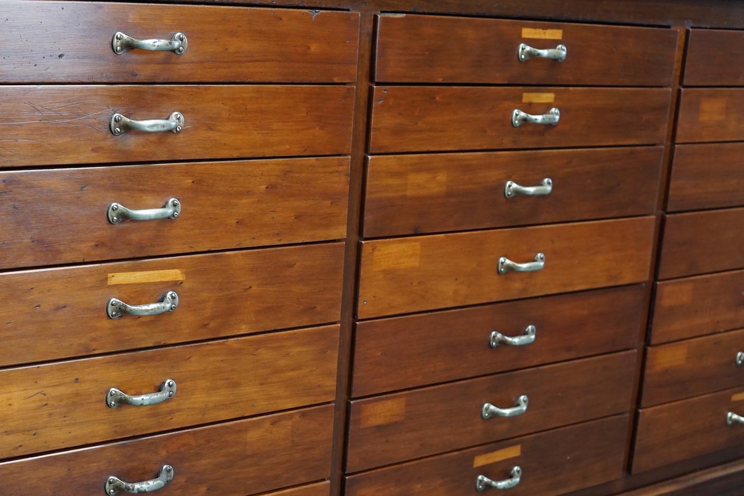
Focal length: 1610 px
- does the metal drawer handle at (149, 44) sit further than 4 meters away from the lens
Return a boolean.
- False
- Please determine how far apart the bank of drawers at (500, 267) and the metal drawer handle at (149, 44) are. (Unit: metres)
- About 0.72 meters.
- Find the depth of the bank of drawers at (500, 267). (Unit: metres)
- About 2.48 meters.
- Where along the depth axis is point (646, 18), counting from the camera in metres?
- About 2.54 meters.
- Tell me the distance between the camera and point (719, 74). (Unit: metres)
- About 2.67 meters.
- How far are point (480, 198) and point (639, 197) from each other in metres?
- About 0.35 meters.
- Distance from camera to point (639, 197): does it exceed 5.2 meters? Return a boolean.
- False
